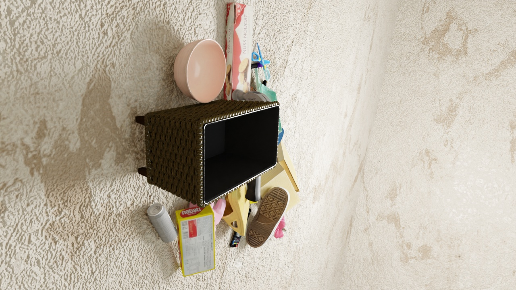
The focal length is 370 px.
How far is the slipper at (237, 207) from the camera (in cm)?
113.6
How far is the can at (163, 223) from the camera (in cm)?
89.8
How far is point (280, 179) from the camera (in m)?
1.350
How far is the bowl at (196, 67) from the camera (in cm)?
88.4
